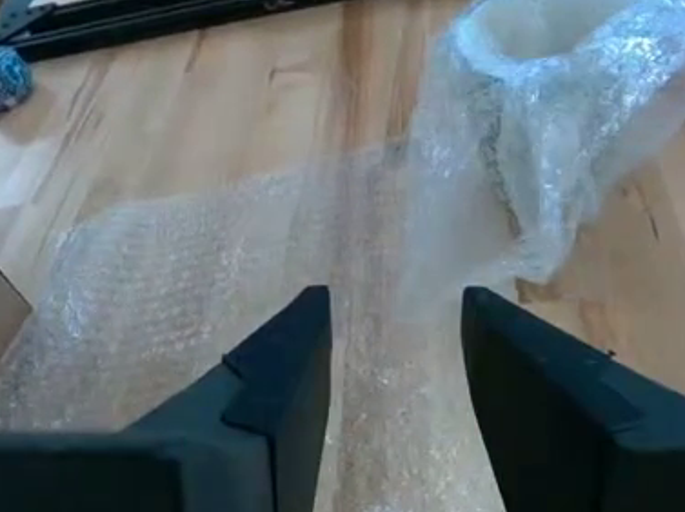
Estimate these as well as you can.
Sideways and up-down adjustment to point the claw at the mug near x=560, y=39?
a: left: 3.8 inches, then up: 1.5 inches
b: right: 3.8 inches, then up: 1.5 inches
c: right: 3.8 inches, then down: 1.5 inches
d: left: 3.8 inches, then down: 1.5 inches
b
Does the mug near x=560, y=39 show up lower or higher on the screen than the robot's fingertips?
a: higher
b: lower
a
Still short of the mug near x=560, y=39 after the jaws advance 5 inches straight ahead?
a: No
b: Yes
b
